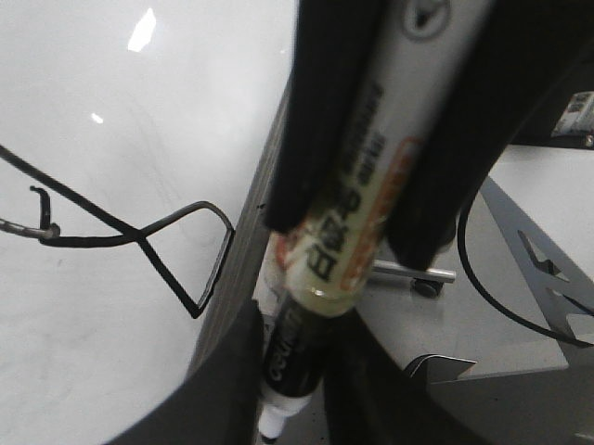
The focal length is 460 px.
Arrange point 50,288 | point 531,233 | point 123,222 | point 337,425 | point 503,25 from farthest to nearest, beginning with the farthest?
point 531,233 > point 123,222 > point 50,288 > point 337,425 > point 503,25

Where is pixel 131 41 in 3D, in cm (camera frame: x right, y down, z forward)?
(-8.3, -8.1, 23.0)

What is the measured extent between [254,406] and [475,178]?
5.4cm

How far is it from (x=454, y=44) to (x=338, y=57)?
0.051 ft

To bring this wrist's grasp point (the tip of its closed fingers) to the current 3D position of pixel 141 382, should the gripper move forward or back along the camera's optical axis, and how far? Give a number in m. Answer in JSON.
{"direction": "forward", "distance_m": 0.073}

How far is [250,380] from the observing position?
77mm

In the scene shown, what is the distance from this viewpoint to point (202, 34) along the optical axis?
0.873 feet

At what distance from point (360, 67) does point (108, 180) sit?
6.53 inches

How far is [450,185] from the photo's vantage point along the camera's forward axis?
6.8 cm

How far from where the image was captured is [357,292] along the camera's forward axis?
8.9cm

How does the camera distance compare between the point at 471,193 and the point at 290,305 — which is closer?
the point at 471,193

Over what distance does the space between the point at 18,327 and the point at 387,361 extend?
143mm

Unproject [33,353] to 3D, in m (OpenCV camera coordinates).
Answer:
(-0.095, 0.054, 0.167)

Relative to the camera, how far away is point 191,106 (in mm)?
246

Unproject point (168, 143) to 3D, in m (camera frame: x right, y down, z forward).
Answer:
(-0.065, -0.030, 0.230)

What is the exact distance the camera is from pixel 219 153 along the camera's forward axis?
0.251 meters

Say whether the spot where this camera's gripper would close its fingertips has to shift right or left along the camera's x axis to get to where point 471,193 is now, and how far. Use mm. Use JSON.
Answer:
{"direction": "right", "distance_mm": 26}

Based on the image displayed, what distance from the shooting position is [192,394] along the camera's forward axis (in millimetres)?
72

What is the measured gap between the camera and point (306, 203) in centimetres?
7.6

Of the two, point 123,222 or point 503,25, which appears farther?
point 123,222

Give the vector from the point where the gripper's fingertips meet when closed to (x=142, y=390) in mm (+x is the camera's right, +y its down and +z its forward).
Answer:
(-63, 44, 72)

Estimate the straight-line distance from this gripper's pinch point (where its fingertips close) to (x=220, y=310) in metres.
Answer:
0.113

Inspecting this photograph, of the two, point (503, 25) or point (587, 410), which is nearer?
point (503, 25)

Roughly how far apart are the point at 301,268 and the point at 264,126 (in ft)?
0.675

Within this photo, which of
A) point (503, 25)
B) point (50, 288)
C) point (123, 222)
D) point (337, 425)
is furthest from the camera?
point (123, 222)

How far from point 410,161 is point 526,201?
1.162 ft

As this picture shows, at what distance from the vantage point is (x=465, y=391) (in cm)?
67.1
